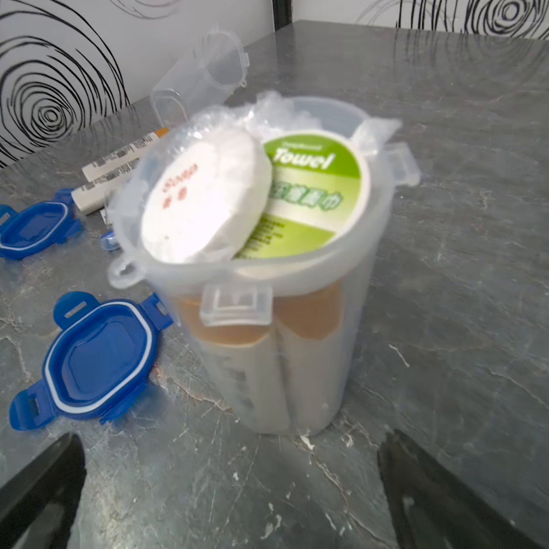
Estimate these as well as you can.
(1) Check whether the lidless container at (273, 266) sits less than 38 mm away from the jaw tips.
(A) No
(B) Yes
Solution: (A) No
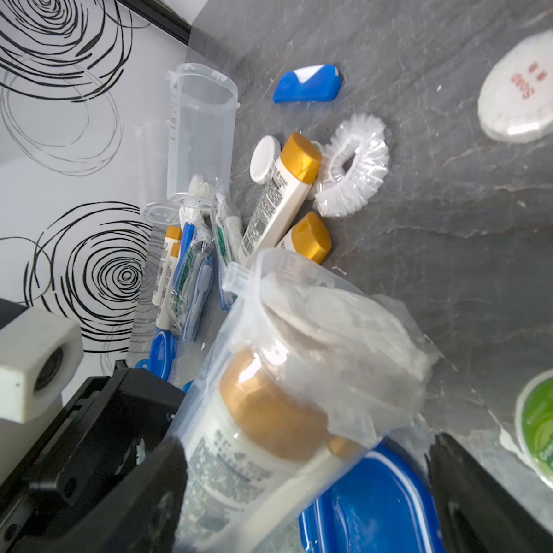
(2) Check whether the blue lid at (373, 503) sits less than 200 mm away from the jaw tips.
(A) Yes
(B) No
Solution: (A) Yes
